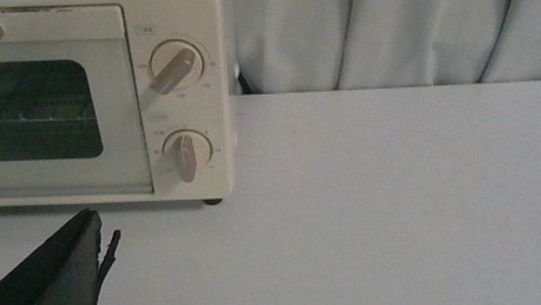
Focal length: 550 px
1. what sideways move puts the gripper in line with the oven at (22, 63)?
Left 0.17 m
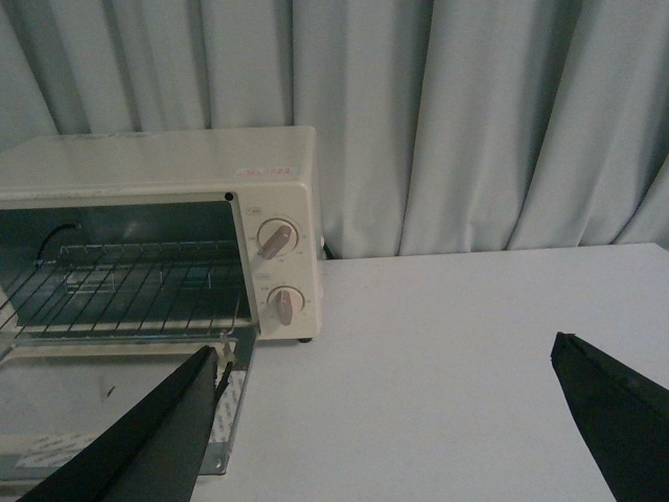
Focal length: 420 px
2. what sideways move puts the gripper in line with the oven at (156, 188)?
Left 0.16 m
